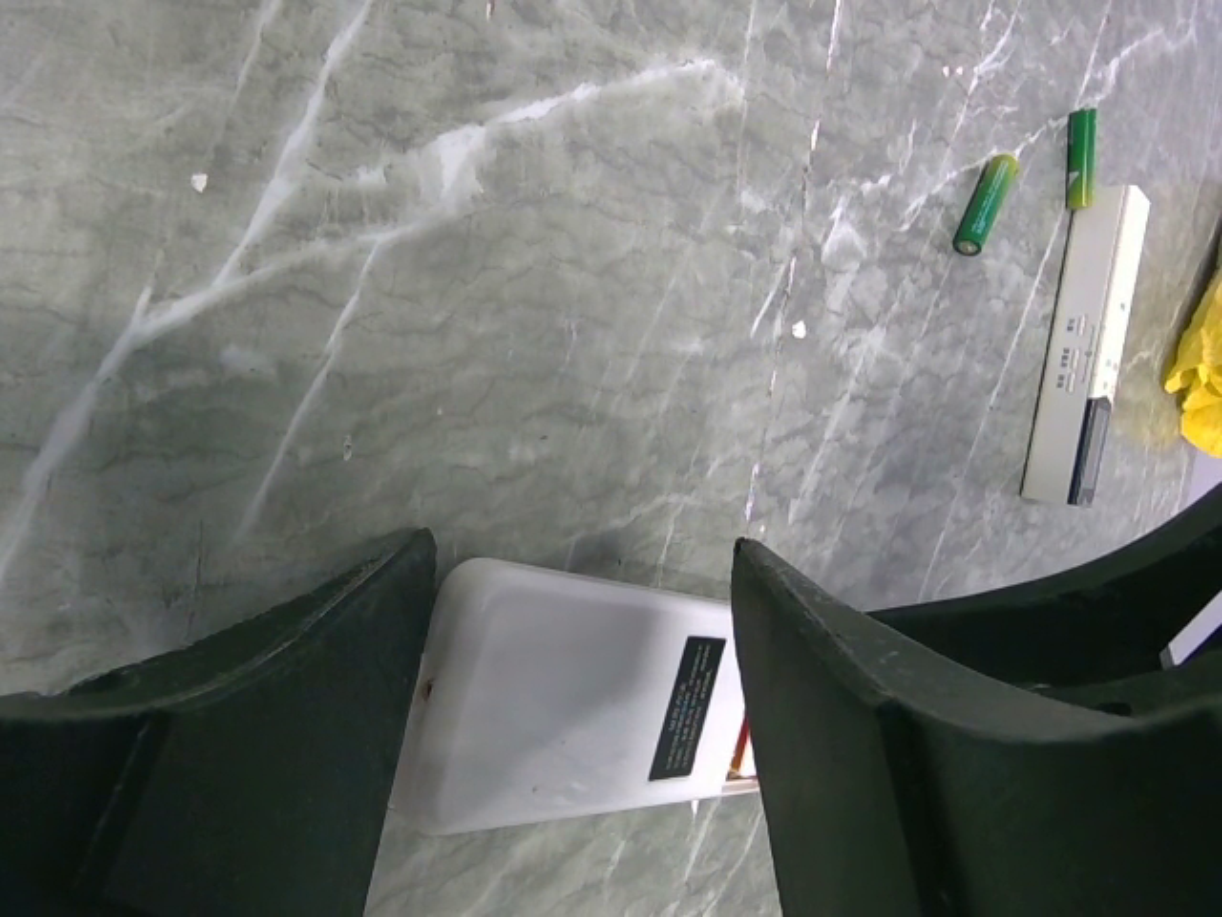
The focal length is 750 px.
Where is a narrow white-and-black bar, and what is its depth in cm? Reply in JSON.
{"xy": [1089, 344], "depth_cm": 34.6}
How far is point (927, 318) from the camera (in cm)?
27.8
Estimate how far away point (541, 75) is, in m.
0.155
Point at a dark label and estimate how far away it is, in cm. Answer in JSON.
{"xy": [688, 707], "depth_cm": 18.9}
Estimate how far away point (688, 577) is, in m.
0.209
